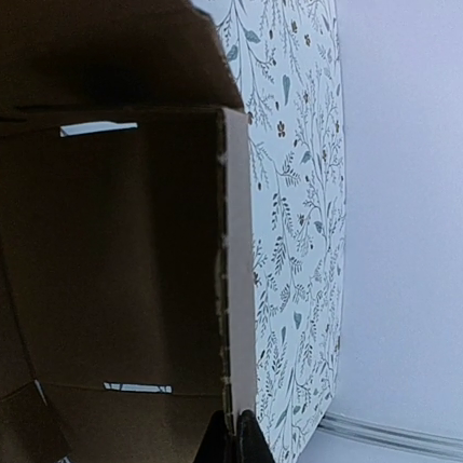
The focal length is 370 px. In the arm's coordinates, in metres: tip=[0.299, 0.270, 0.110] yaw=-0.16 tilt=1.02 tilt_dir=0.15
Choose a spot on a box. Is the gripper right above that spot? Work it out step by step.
Box: at (69, 310)
Going straight down, the gripper lands at: (72, 352)
Offset right in the image ≈ 0.001 m
Offset up in the image ≈ 0.018 m
Image right, in the arm's axes = (cos(yaw), sin(yaw)) = (cos(-0.16), sin(-0.16)) = (0.987, -0.159)
Image up, in the arm's axes = (-sin(yaw), cos(yaw)) = (0.159, 0.987)
Move = offset right × image right + offset up × image up = 0.001 × (0.987, -0.159) + 0.018 × (0.159, 0.987) = (0.004, 0.018) m
Target = tip + move = (0.299, 0.270) + (0.004, 0.018) = (0.303, 0.288) m
Length of the move = √(0.004² + 0.018²) = 0.018 m
Lined up (within 0.02 m)? 0.018 < 0.02, so yes
